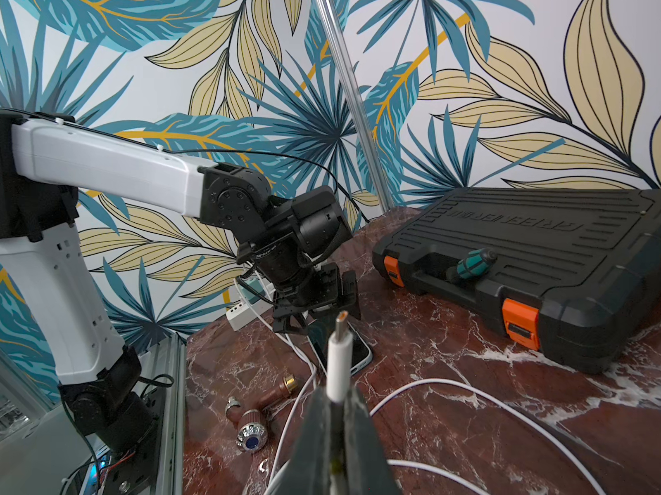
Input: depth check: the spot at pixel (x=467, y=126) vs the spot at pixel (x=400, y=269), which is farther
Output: the spot at pixel (x=467, y=126)
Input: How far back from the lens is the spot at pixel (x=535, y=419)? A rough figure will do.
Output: 11 inches
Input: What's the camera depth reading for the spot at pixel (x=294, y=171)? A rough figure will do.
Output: 32 inches
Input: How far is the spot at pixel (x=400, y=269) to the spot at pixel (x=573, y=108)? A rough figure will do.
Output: 14 inches
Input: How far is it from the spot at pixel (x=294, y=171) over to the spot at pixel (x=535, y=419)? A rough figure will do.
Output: 28 inches
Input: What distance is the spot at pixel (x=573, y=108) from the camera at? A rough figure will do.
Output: 17 inches
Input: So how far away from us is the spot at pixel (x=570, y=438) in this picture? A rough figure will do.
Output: 10 inches
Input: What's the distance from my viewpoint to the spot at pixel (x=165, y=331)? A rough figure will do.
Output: 29 inches
